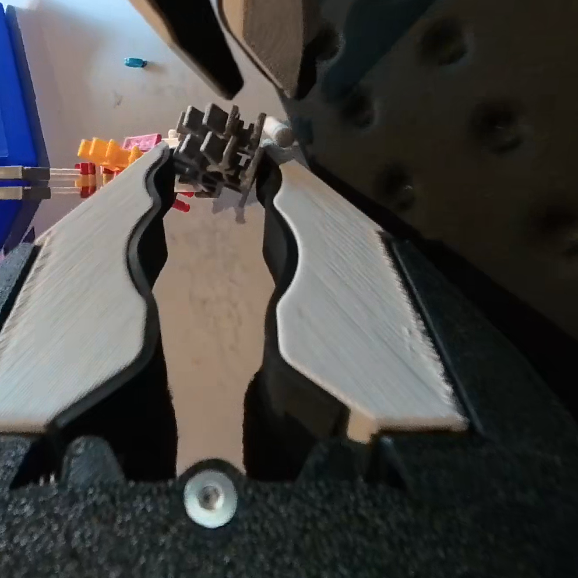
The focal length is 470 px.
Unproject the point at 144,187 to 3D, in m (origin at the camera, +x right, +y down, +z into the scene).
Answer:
(-0.034, -0.024, 0.104)

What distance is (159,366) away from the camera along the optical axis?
8.0cm

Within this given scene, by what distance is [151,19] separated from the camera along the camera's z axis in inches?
3.90

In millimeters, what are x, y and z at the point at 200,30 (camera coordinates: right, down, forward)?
(-22, -64, 104)

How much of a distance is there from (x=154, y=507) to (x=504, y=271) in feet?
0.249

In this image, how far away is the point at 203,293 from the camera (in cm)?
20.5

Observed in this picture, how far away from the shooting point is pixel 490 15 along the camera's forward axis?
9.0cm

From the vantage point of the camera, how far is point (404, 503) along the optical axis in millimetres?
59

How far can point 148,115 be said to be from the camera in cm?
21.9

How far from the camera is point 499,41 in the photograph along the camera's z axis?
9.0 centimetres

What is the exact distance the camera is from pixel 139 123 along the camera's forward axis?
225mm

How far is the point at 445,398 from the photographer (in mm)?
74

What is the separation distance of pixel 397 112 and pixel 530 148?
2.9 centimetres

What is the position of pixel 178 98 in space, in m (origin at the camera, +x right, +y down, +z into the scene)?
(-0.052, -0.088, 0.199)
